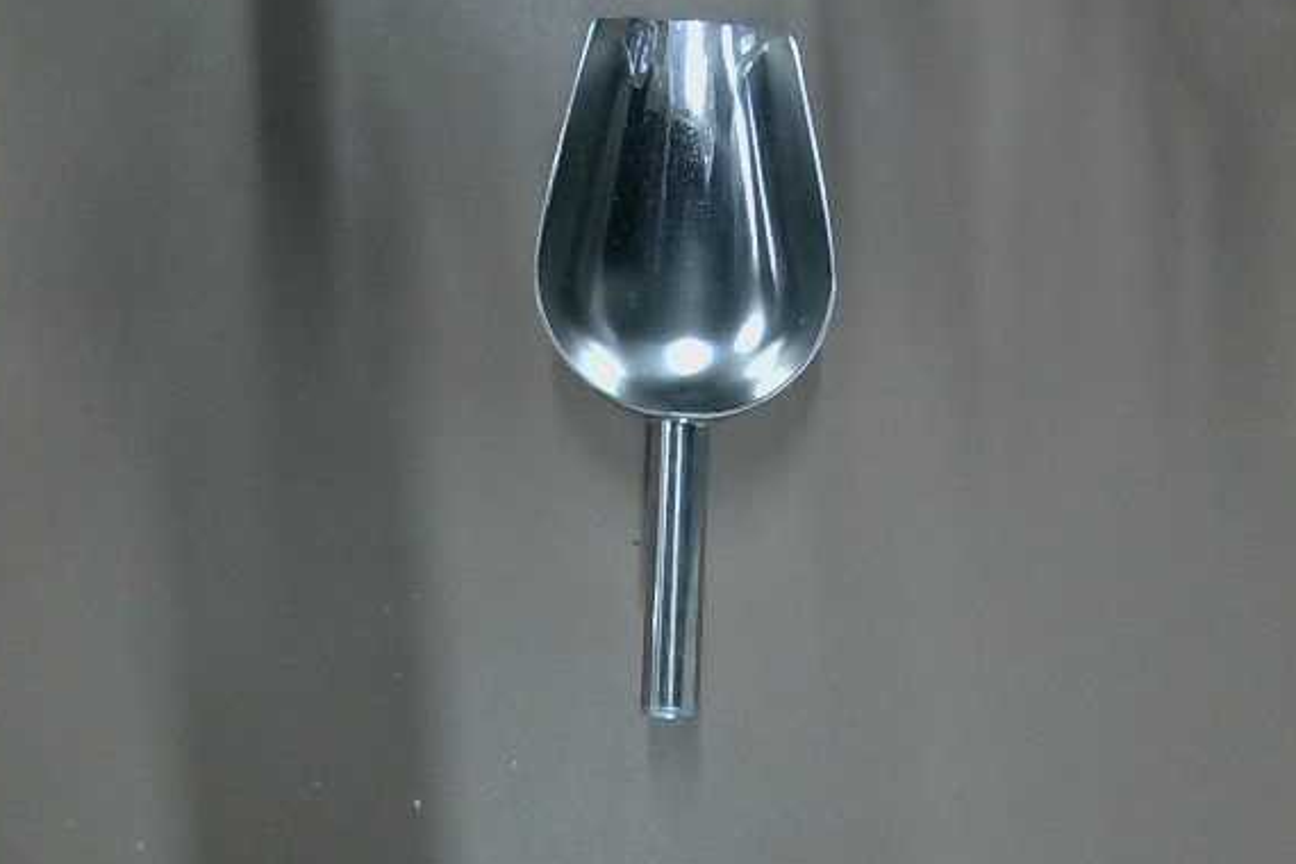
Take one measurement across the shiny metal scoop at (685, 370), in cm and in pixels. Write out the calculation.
Real size: about 22.5 cm
Edges: (685, 21), (685, 715)
Size in the image = 715 - 21 = 694 px
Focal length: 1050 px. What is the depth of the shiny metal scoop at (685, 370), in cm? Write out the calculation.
Depth = focal length * real size / size in the image = 1050 * 22.5 / 694 = 34.0 cm
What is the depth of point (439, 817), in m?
0.378
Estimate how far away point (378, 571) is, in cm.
37.2
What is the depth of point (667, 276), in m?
0.343
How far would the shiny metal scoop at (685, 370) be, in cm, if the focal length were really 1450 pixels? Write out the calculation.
Depth = focal length * real size / size in the image = 1450 * 22.5 / 694 = 47.0 cm
